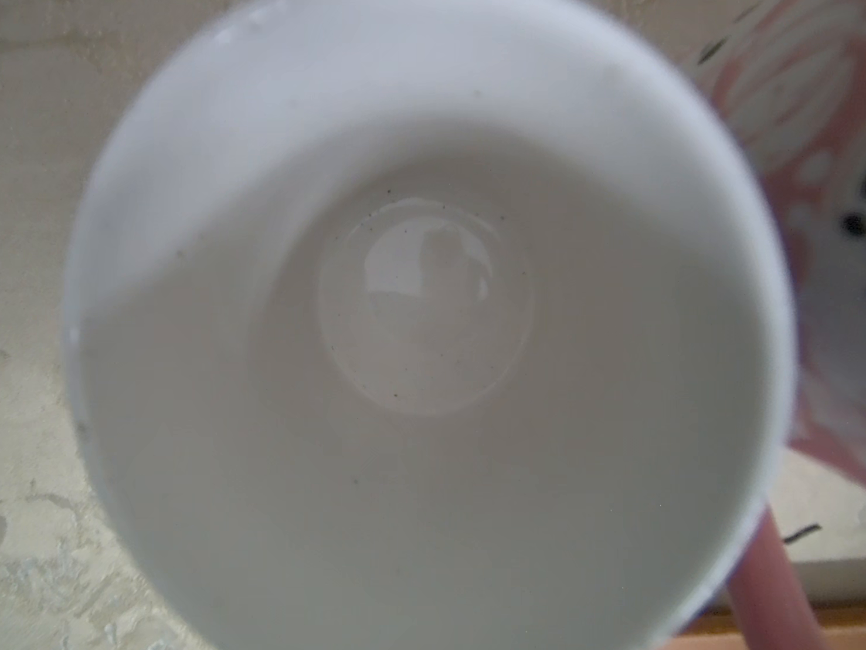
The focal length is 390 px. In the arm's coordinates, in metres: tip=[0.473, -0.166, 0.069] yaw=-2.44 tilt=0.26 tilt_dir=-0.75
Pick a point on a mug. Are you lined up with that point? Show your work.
Mug: pixel (841, 75)
Going straight down, the gripper lands at: (395, 443)
Gap right in the picture ≈ 0.050 m
Gap up in the picture ≈ 0.084 m
Picture right, in the arm's axes = (cos(yaw), sin(yaw)) = (cos(-2.44), sin(-2.44)) = (-0.764, -0.645)
Picture up, in the arm's axes = (-sin(yaw), cos(yaw)) = (0.645, -0.764)
Move = gap right × picture right + gap up × picture up = 0.050 × (-0.764, -0.645) + 0.084 × (0.645, -0.764) = (0.016, -0.096) m
Goal = tip + move = (0.473, -0.166) + (0.016, -0.096) = (0.489, -0.262) m
Length of the move = √(0.016² + (-0.096)²) = 0.097 m
Lined up (within 0.02 m)? 0.097 ≥ 0.02, so no
